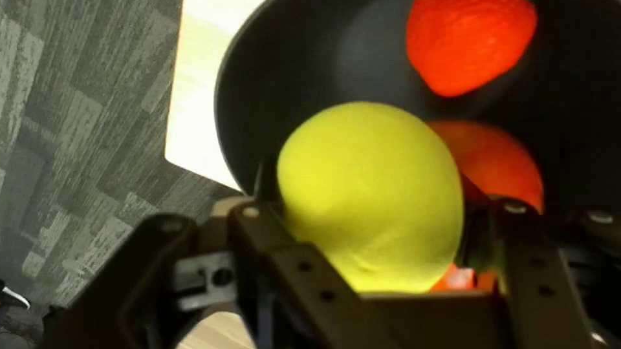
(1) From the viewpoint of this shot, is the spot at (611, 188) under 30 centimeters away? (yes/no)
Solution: Yes
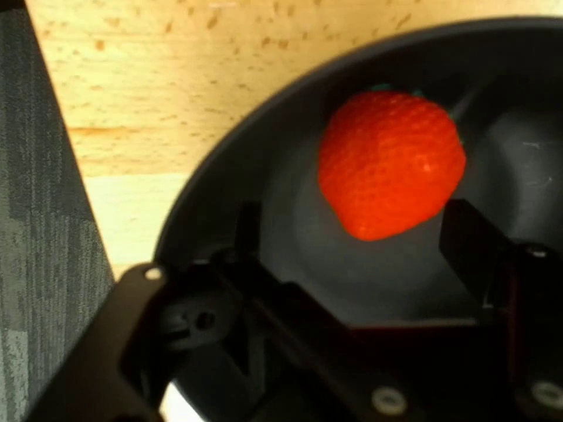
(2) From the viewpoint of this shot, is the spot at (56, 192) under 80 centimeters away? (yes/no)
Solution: No
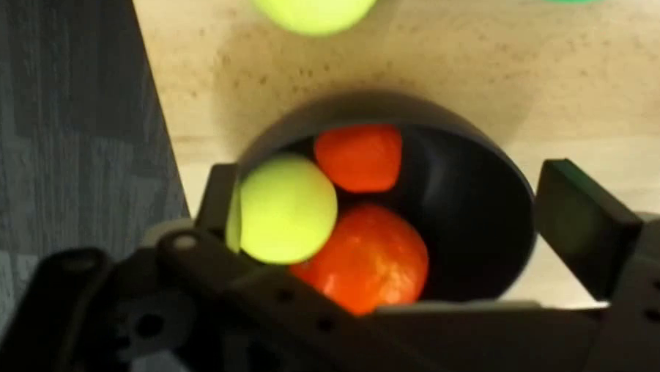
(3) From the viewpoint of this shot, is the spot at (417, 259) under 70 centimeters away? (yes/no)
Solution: Yes
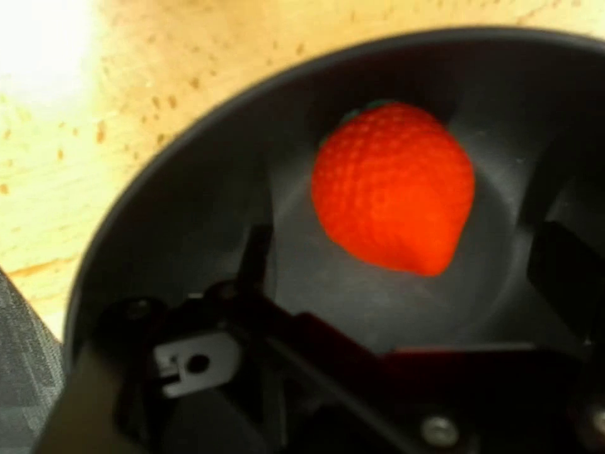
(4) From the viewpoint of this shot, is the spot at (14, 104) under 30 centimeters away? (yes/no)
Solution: Yes
